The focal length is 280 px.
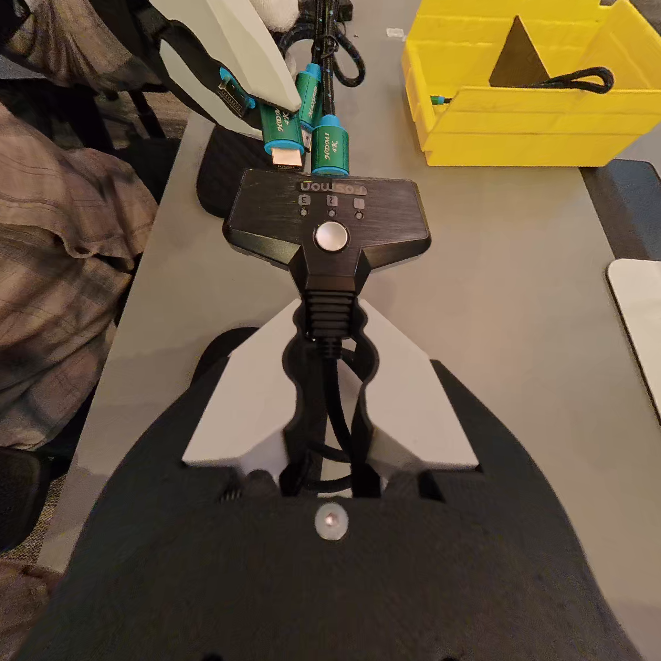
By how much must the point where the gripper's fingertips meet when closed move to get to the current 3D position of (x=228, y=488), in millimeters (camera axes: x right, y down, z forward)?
(-22, 49, -93)

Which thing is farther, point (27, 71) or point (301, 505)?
point (27, 71)

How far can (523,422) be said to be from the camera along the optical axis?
0.271 metres

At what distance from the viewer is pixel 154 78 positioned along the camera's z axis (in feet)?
1.208

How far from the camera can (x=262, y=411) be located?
2.94 inches

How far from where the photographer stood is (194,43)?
143 millimetres

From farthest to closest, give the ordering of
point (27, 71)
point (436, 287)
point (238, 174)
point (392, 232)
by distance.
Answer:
point (27, 71)
point (238, 174)
point (436, 287)
point (392, 232)

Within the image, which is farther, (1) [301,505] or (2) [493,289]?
(2) [493,289]

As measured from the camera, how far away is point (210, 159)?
0.351 metres

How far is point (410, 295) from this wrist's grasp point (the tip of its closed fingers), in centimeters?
18.9

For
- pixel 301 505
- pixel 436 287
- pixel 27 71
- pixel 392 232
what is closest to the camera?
pixel 301 505

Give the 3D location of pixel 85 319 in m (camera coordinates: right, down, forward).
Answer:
(-0.270, -0.012, 0.306)

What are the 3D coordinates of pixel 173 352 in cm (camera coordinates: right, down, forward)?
(-15.7, 2.2, 27.8)

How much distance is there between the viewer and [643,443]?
0.885 ft

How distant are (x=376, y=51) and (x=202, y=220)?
454 mm

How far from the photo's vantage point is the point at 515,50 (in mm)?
395

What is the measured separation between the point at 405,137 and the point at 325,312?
0.413m

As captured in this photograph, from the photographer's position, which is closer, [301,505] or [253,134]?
[301,505]

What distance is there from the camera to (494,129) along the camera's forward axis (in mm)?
340

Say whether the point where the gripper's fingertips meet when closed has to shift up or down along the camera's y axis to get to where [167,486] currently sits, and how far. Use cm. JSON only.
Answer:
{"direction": "down", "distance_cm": 4.8}

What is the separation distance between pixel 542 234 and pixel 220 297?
0.408 metres

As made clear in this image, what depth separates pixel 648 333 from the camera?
0.310m

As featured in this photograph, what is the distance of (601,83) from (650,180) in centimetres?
16.0

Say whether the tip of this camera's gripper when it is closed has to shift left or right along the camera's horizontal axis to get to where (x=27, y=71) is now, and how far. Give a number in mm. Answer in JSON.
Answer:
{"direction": "left", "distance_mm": 407}

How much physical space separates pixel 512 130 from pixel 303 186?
1.187 feet

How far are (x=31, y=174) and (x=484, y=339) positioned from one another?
1.579ft

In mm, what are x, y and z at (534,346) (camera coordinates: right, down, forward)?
(222, 17, 301)
